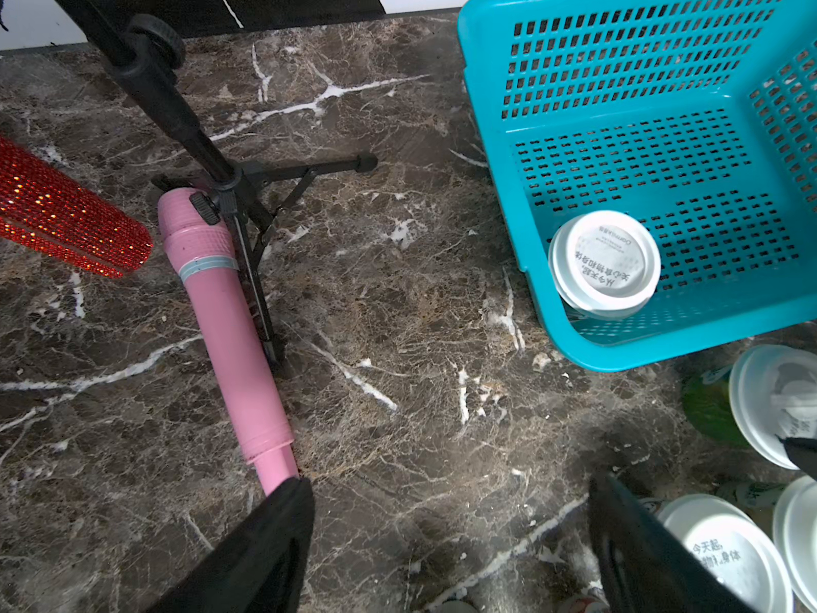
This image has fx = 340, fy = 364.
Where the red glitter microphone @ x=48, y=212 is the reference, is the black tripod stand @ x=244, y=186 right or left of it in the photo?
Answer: right
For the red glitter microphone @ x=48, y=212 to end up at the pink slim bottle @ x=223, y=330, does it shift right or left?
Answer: right
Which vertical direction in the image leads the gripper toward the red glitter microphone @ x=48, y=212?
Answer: up
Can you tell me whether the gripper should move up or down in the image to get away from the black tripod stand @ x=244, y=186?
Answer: down
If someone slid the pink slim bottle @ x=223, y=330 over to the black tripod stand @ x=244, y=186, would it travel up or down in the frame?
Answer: up
